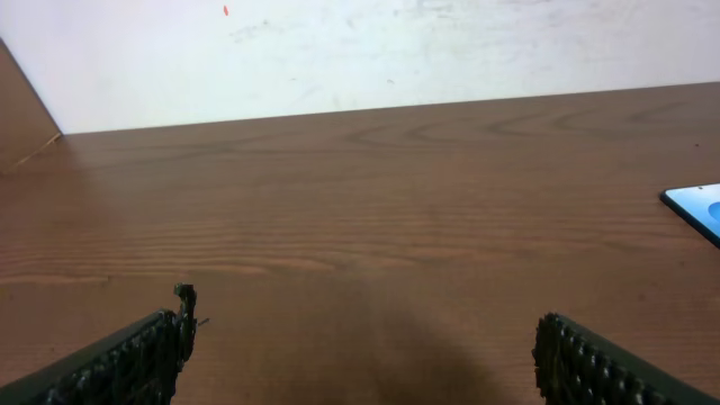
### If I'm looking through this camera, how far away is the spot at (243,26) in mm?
524

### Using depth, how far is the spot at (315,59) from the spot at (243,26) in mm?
111

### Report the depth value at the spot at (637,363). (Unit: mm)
68

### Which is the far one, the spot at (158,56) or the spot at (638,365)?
spot at (158,56)

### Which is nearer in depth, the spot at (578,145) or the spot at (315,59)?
spot at (578,145)

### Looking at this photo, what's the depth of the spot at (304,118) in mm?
590

